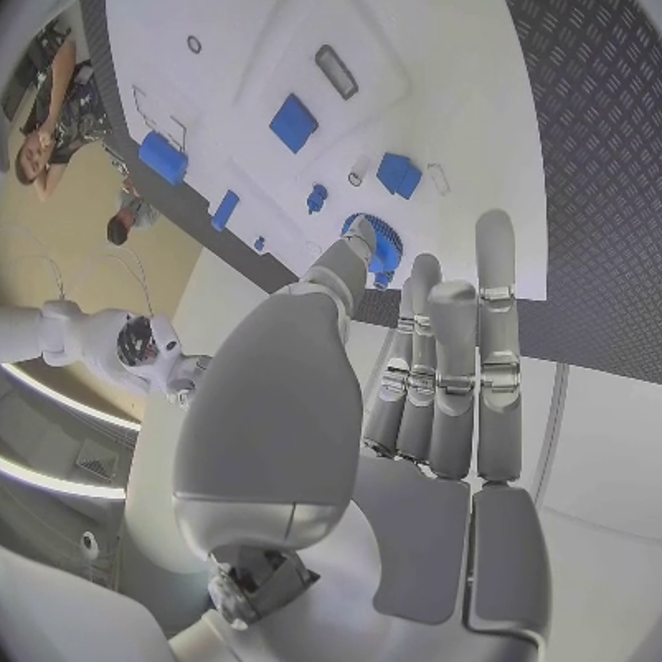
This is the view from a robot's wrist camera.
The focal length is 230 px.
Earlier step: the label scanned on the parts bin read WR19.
Tell me which of pixel column 360, row 331 and pixel column 510, row 136 sits nearer to the lens. Tell me briefly. Looks like pixel column 510, row 136.
Estimate how far from the lens the point at pixel column 382, row 241 is. I need it in inches. Tell me briefly. The depth is 6.9 inches.
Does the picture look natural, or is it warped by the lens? Warped, with a wide fisheye look
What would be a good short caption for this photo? Robot hand reaching toward blue parts on a white table
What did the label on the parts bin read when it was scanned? WR19
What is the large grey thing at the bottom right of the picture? A robot hand
What's farther from the viewpoint: pixel column 517, row 132 or pixel column 316, row 113? Tell me briefly. Pixel column 316, row 113 is the farther one.
I need the actual distance from pixel column 517, row 132 to the point at pixel column 382, row 241, not the on-screen one. I need it in inches. Tell me briefly. approx 4.7 inches
